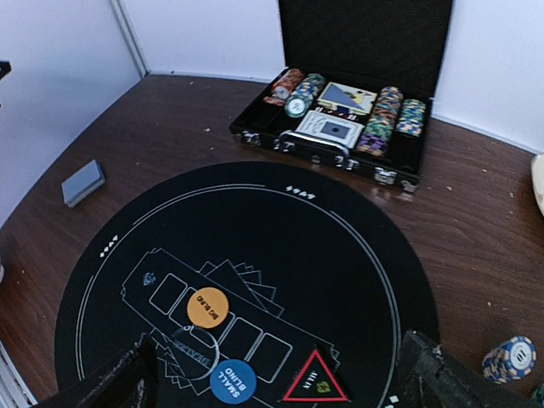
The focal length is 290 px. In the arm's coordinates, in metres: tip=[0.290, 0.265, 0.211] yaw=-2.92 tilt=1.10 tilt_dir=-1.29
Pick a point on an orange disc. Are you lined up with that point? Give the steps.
Orange disc: at (208, 302)
Where the gripper would land if lowered straight down: (306, 382)
Gap right in the picture ~ -0.106 m
Gap up in the picture ~ 0.089 m
Picture right, in the arm's axes = (cos(yaw), sin(yaw)) = (cos(-2.92), sin(-2.92)) = (-0.976, -0.220)
Picture up, in the arm's axes = (-sin(yaw), cos(yaw)) = (0.220, -0.976)
Move = gap right * picture right + gap up * picture up = -0.106 * (-0.976, -0.220) + 0.089 * (0.220, -0.976) = (0.123, -0.064) m
Goal = tip + move = (0.290, 0.265) + (0.123, -0.064) = (0.413, 0.201) m
Distance to move = sqrt(0.123**2 + (-0.064)**2) = 0.139 m
Lined up (within 0.02 m)? 0.139 >= 0.02, so no
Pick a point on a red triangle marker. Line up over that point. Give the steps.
Red triangle marker: at (316, 384)
Where the gripper would land if lowered straight down: (306, 382)
Gap right in the picture ~ 0.010 m
Gap up in the picture ~ -0.003 m
Picture right, in the arm's axes = (cos(yaw), sin(yaw)) = (cos(-2.92), sin(-2.92)) = (-0.976, -0.220)
Picture up, in the arm's axes = (-sin(yaw), cos(yaw)) = (0.220, -0.976)
Move = gap right * picture right + gap up * picture up = 0.010 * (-0.976, -0.220) + (-0.003) * (0.220, -0.976) = (-0.010, 0.001) m
Goal = tip + move = (0.290, 0.265) + (-0.010, 0.001) = (0.280, 0.266) m
Distance to move = sqrt((-0.010)**2 + 0.001**2) = 0.010 m
Already lined up (within 0.02 m)? 0.010 < 0.02, so yes
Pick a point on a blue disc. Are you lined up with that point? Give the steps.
Blue disc: at (233, 382)
Where the gripper would land if lowered straight down: (306, 382)
Gap right in the picture ~ -0.074 m
Gap up in the picture ~ 0.001 m
Picture right, in the arm's axes = (cos(yaw), sin(yaw)) = (cos(-2.92), sin(-2.92)) = (-0.976, -0.220)
Picture up, in the arm's axes = (-sin(yaw), cos(yaw)) = (0.220, -0.976)
Move = gap right * picture right + gap up * picture up = -0.074 * (-0.976, -0.220) + 0.001 * (0.220, -0.976) = (0.072, 0.015) m
Goal = tip + move = (0.290, 0.265) + (0.072, 0.015) = (0.362, 0.280) m
Distance to move = sqrt(0.072**2 + 0.015**2) = 0.074 m
Lined up (within 0.02 m)? 0.074 >= 0.02, so no
